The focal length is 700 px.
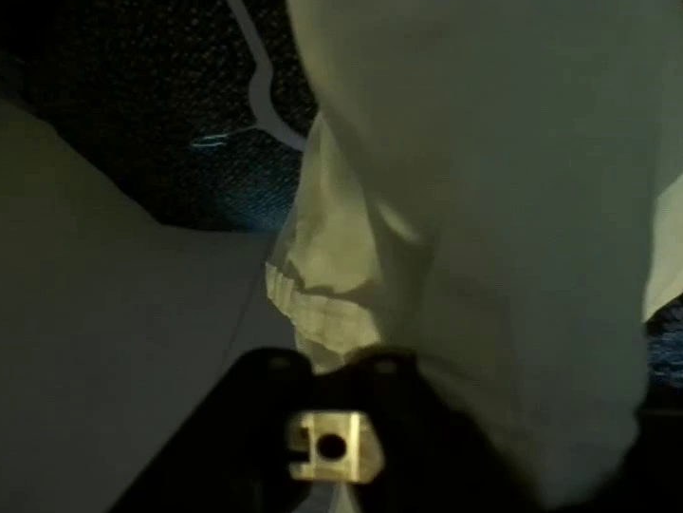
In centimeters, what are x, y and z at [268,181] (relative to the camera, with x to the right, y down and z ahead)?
(-8.2, -8.5, 79.0)

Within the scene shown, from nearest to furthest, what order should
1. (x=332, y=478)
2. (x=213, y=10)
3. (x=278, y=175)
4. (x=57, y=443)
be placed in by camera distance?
1. (x=332, y=478)
2. (x=213, y=10)
3. (x=278, y=175)
4. (x=57, y=443)

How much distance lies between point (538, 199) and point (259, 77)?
0.541 meters

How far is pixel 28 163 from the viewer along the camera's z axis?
1.139m

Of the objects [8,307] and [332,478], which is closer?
[332,478]

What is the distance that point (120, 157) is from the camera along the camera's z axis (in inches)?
34.80

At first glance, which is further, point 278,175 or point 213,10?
point 278,175

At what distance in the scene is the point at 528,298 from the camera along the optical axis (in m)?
0.111

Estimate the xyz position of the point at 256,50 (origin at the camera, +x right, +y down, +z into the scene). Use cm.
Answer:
(-7.2, -17.5, 59.3)

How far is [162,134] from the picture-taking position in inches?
30.68

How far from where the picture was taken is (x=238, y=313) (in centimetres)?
113.6

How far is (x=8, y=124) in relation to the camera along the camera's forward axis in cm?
114.6

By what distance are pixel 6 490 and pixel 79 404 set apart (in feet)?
0.519

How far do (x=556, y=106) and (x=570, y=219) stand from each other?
19 mm

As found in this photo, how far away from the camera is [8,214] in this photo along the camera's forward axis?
3.673 feet

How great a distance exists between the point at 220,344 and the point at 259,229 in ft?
0.846

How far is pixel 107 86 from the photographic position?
0.749 m

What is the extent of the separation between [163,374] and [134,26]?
2.015ft

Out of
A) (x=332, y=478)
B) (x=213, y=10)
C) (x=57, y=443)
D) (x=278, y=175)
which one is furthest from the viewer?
(x=57, y=443)

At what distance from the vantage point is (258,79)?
2.044 feet

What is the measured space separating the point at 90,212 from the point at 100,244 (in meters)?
0.056

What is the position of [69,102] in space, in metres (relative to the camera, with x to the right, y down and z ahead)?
(-0.319, -0.182, 0.828)

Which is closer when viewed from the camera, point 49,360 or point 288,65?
point 288,65
